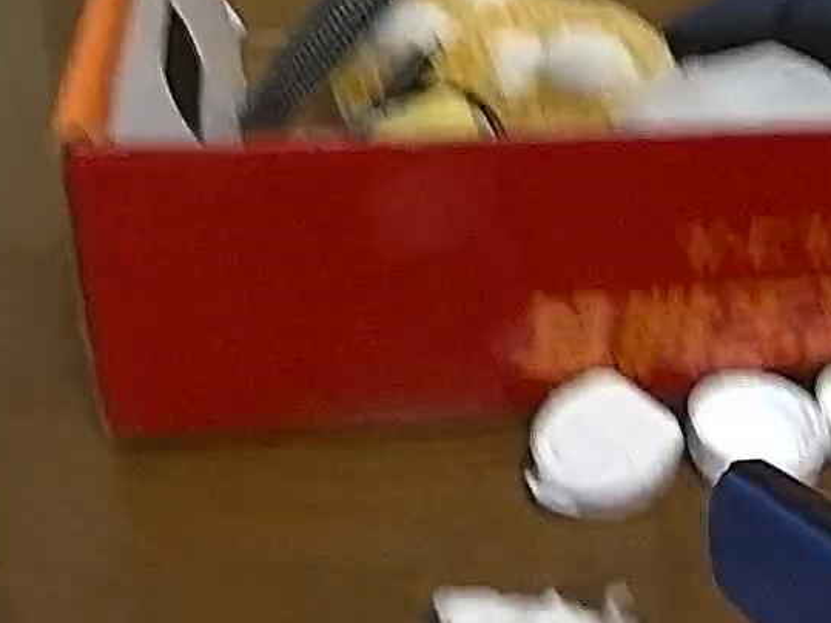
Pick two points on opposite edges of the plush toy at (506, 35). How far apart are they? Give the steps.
Physical size ≈ 8.2 cm
Edge pixels: (365, 42), (654, 28)
Size in the image = √((654 - 365)² + (42 - 28)²) = 289 px
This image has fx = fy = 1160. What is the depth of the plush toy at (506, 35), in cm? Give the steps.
Distance from the camera = focal length · physical size / size in the image = 1160 · 8.2 / 289 = 32.9 cm
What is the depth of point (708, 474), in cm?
22.5
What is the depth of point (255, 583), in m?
0.206
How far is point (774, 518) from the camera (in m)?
0.120
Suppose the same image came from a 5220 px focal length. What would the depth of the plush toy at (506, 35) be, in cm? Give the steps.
Distance from the camera = focal length · physical size / size in the image = 5220 · 8.2 / 289 = 148.1 cm
